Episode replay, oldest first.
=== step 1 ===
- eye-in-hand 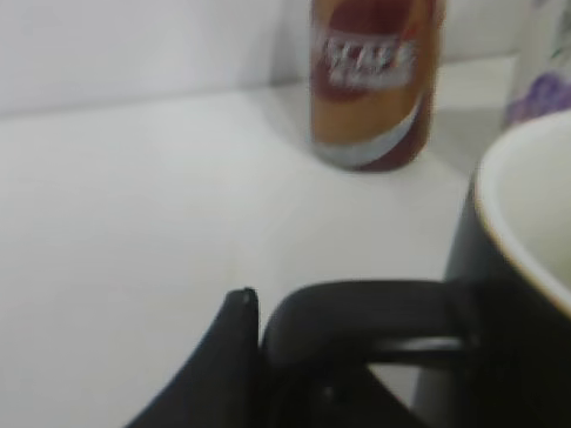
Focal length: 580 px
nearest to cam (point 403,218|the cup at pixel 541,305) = The cup at pixel 541,305.
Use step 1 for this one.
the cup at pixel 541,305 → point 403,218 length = 16.5 cm.
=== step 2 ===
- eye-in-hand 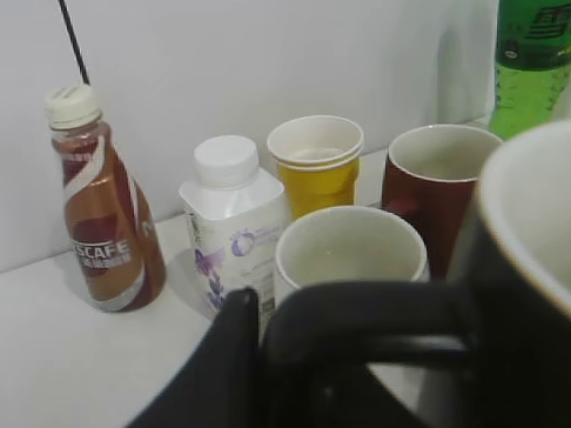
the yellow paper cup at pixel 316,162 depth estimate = 40.4 cm.
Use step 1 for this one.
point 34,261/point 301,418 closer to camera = Point 301,418.
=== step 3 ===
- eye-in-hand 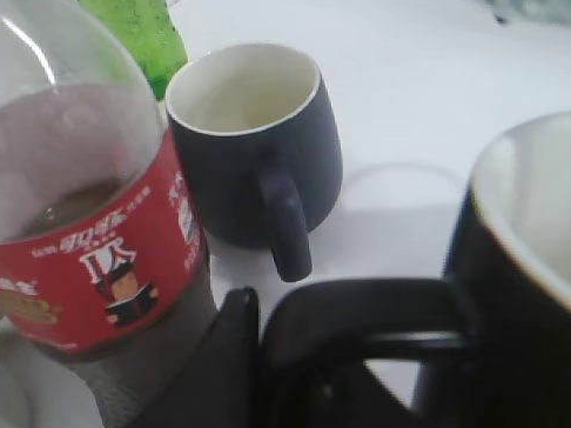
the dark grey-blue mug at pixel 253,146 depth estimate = 26.4 cm.
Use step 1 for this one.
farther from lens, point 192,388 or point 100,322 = Point 100,322.
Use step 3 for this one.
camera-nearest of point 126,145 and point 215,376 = Point 215,376.
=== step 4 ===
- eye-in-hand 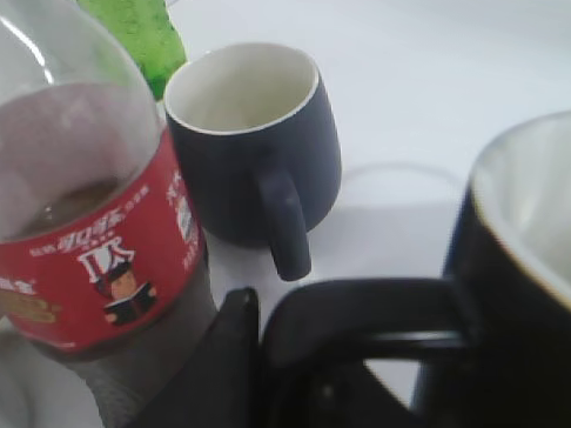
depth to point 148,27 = 40.0 cm.
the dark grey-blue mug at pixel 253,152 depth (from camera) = 26.6 cm.
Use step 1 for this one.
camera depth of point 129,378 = 18.0 cm.
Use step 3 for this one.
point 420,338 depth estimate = 8.0 cm.
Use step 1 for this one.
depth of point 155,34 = 30.4 cm.
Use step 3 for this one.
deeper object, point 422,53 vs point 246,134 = Point 422,53.
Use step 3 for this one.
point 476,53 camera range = 40.7 cm.
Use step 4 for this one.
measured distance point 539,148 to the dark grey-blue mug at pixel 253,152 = 16.7 cm.
